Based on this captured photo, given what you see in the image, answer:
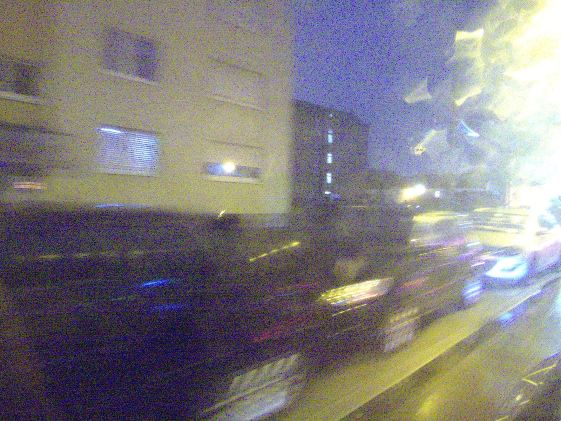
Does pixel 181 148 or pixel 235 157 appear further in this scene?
pixel 235 157

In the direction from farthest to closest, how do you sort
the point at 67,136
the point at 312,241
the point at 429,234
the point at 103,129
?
the point at 103,129 → the point at 67,136 → the point at 429,234 → the point at 312,241

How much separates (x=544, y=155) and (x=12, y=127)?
84655 mm

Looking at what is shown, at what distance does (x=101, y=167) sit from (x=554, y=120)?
88.2 meters

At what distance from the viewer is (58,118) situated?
8.93 meters

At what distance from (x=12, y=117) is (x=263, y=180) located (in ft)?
27.0

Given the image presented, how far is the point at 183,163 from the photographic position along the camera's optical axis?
1138 centimetres

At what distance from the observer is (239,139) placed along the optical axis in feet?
42.0

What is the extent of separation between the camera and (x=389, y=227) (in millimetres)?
5608

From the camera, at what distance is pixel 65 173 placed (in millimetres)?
9099

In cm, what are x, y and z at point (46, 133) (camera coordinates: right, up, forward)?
(-556, 175, 785)

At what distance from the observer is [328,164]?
6828 centimetres

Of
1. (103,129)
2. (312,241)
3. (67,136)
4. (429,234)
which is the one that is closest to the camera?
(312,241)

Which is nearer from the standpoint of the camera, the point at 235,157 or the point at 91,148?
the point at 91,148

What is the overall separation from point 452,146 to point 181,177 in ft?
46.7

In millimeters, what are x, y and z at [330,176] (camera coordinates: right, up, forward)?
(9624, 6331, 69064)

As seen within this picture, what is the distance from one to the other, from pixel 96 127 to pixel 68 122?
727 millimetres

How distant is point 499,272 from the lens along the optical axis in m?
6.98

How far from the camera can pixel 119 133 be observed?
10131 millimetres

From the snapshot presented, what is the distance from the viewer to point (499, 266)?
7.01 metres

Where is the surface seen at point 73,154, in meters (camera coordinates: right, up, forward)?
(-5.72, 1.50, 9.20)

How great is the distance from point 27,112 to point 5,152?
1.18 meters

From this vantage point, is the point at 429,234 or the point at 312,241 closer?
the point at 312,241
